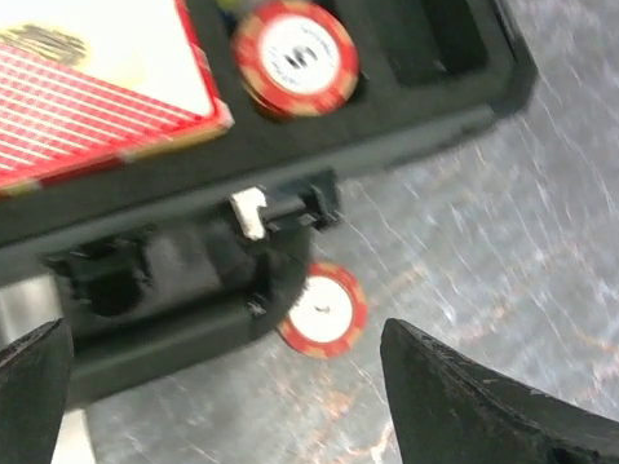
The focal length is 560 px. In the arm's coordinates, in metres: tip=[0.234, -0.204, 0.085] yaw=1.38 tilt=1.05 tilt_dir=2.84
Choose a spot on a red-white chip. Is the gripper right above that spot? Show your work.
Red-white chip: at (322, 327)
Going straight down, the gripper lands at: (201, 340)
Gap right in the picture ≈ 0.054 m
Gap up in the picture ≈ 0.005 m
Picture right, in the arm's axes = (cos(yaw), sin(yaw)) = (cos(1.38), sin(1.38)) = (0.190, 0.982)
Picture up, in the arm's axes = (-sin(yaw), cos(yaw)) = (-0.982, 0.190)
Move = gap right × picture right + gap up × picture up = 0.054 × (0.190, 0.982) + 0.005 × (-0.982, 0.190) = (0.005, 0.054) m
Target = tip + move = (0.234, -0.204) + (0.005, 0.054) = (0.239, -0.150) m
Length of the move = √(0.005² + 0.054²) = 0.054 m
Lined up (within 0.02 m)? 0.054 ≥ 0.02, so no
